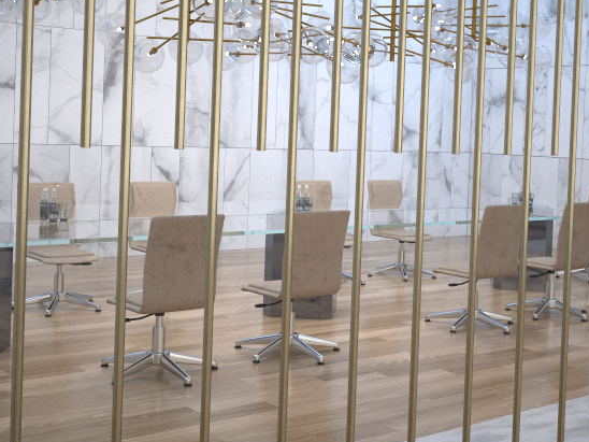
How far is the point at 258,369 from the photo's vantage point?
20.0 feet

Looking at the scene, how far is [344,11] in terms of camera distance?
880cm

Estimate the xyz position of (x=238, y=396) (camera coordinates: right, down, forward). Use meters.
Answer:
(-0.32, 0.98, 5.49)

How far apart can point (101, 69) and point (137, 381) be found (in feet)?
18.1

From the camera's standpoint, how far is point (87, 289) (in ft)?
28.5

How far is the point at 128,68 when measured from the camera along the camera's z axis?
2.16 m

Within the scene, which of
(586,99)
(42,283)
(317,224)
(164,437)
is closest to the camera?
(164,437)

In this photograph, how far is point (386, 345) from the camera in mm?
6861

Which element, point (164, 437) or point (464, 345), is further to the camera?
point (464, 345)

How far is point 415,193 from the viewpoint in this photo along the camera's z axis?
13596mm

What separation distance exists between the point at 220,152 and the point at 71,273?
272 cm

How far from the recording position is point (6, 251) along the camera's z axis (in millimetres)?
6302

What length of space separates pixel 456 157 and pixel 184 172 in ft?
15.2

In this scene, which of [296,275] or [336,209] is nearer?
[296,275]

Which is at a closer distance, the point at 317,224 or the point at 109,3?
the point at 317,224

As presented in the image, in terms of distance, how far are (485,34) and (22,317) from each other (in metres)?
1.61

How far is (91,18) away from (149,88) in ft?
29.2

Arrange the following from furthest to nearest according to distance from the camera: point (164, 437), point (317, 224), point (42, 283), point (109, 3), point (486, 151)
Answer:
1. point (486, 151)
2. point (109, 3)
3. point (42, 283)
4. point (317, 224)
5. point (164, 437)

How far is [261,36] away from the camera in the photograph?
239 cm

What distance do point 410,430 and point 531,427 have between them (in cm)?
237

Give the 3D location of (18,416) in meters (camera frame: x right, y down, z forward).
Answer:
(-0.59, 0.42, 2.09)

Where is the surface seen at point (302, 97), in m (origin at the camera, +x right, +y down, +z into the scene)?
(0.10, -1.59, 12.19)

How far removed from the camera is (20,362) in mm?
2085
